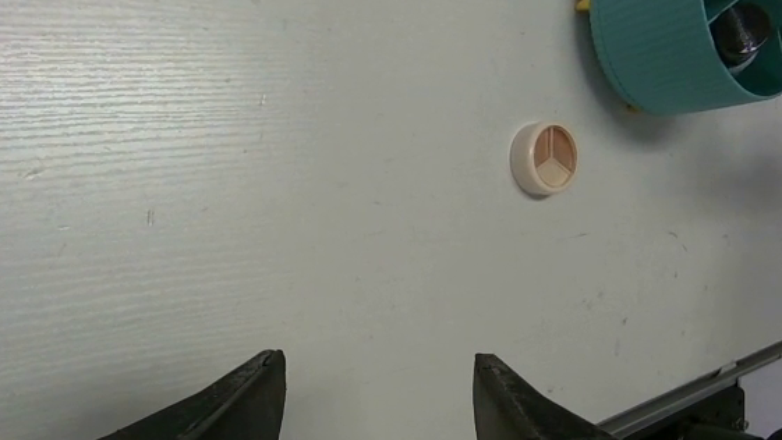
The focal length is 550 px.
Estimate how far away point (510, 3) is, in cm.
35.6
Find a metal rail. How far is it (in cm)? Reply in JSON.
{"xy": [660, 407], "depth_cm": 48.3}
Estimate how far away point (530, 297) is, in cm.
39.3
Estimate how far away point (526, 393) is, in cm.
11.0
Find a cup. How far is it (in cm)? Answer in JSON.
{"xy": [665, 55], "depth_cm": 34.1}
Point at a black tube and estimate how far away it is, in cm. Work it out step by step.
Position in the image: (742, 31)
Opposite edges: (721, 14), (757, 51)
Span in pixels = √((757 − 721)² + (51 − 14)²) = 52 px
True span ≈ 3.0 cm
Depth = focal length × true span / span in pixels = 550 × 3.0 / 52 = 31.7 cm
